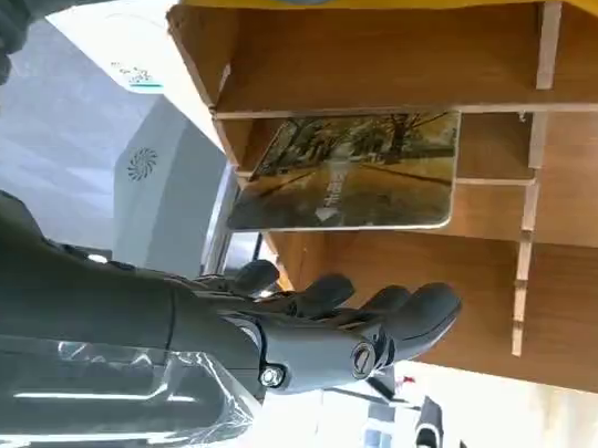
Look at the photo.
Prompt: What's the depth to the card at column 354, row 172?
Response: 0.106 m

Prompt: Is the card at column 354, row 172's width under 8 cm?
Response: Yep

